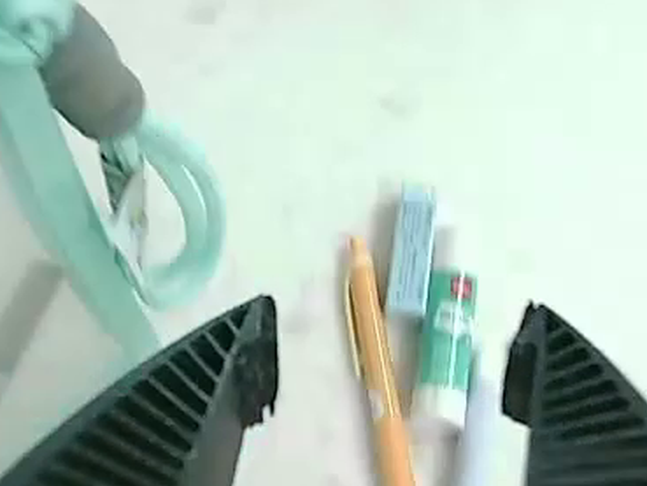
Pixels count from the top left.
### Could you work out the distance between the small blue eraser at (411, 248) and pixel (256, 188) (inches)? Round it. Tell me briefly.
Looks like 3 inches.

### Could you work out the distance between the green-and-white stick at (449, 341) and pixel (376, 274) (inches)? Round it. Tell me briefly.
Looks like 2 inches.

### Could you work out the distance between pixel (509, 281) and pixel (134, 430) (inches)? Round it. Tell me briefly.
Looks like 10 inches.

